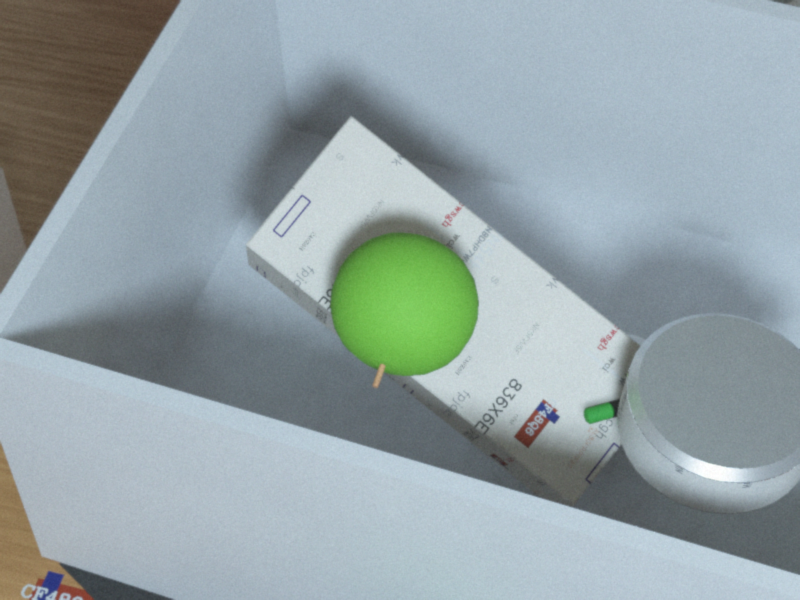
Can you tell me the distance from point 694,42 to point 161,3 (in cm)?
150.0

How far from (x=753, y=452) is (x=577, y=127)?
256 millimetres

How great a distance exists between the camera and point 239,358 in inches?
39.98

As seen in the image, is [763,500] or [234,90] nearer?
[763,500]

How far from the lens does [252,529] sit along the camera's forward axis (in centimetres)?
85.1

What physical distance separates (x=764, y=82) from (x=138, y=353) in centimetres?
33.0

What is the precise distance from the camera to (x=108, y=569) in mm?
937

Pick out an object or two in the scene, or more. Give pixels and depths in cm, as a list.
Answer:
- box [517,331]: 88.6 cm

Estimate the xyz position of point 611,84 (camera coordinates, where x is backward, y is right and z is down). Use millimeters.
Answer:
(-989, 105, -107)

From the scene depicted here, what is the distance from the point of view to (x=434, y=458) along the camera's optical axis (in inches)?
38.37

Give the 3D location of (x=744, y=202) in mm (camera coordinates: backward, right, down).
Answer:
(-1022, 177, -50)

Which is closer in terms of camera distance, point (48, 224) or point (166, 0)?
point (48, 224)

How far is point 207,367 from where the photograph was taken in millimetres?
1013

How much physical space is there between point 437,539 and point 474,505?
38 millimetres

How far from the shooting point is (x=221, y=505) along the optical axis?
84.4 centimetres

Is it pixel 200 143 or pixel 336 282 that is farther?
pixel 200 143

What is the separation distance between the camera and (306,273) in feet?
2.90

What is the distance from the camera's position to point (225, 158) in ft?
3.35
